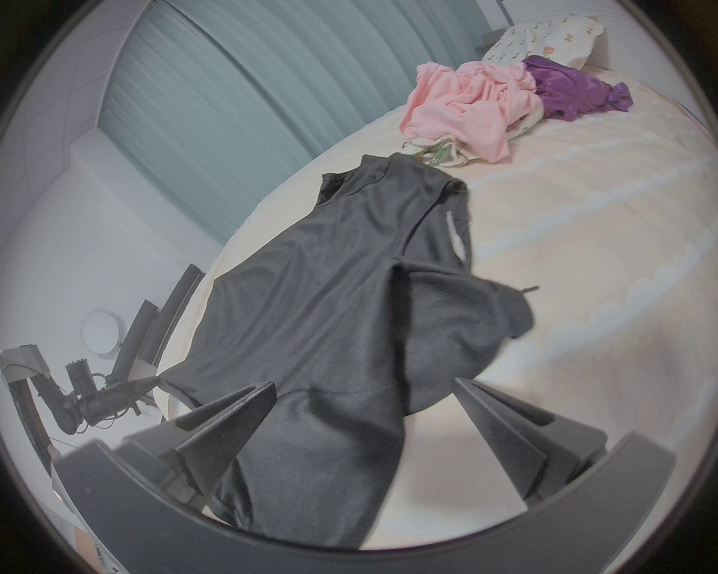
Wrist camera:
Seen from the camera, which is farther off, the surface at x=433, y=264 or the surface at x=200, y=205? surface at x=200, y=205
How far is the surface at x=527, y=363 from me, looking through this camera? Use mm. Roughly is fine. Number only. 70
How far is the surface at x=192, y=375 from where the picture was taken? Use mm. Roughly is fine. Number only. 276
